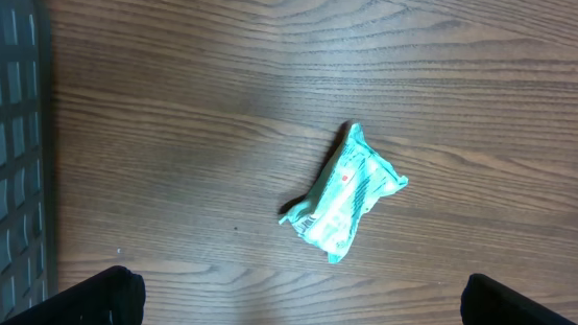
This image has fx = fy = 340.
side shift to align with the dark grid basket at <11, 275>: 8.0 in left
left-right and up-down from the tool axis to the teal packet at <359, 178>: 2.1 in right; 2.9 in down
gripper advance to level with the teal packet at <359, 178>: 8.1 in
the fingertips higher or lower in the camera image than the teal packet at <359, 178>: lower
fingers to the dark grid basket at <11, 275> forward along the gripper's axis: 4.2 in
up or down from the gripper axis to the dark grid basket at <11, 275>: down
